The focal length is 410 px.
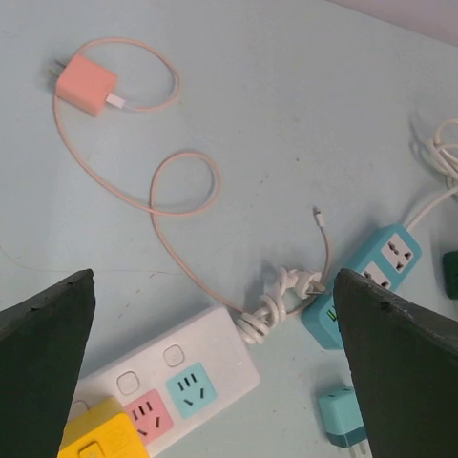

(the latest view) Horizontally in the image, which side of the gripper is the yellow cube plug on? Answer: left
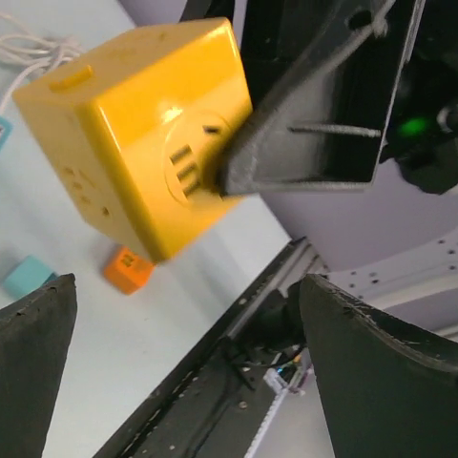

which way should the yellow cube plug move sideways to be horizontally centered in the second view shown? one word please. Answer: right
